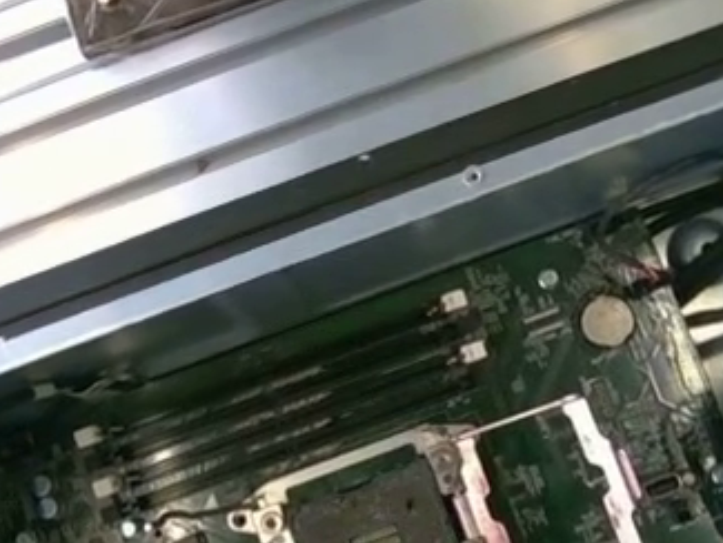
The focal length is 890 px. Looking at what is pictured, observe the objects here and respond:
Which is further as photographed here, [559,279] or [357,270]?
[559,279]

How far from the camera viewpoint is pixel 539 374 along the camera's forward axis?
34.2 cm

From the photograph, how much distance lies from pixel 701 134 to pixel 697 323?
100 mm

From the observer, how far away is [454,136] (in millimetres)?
204

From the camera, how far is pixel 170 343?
12.60 inches

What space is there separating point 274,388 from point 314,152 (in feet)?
0.345

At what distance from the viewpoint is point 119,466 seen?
329 mm

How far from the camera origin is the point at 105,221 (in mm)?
381

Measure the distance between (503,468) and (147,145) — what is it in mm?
202

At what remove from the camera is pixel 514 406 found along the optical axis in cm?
34.0

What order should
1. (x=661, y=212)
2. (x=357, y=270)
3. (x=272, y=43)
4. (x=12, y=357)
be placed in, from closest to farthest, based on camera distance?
(x=12, y=357) < (x=357, y=270) < (x=661, y=212) < (x=272, y=43)

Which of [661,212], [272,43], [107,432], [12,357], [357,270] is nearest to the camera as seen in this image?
[12,357]

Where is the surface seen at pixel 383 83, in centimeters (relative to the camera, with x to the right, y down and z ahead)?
(1.0, -8.0, 38.7)

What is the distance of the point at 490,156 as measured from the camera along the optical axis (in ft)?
0.670

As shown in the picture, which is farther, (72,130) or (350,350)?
(72,130)

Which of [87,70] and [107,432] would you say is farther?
[87,70]

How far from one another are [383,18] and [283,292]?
164mm

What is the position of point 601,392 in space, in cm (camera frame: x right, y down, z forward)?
(9.4, 4.7, 34.0)

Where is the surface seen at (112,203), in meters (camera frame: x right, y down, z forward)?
(-0.106, -0.028, 0.383)

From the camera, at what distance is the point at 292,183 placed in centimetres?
20.3

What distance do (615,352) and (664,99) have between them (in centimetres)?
15.8

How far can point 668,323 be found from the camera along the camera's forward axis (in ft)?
1.129

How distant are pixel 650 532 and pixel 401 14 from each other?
0.239m
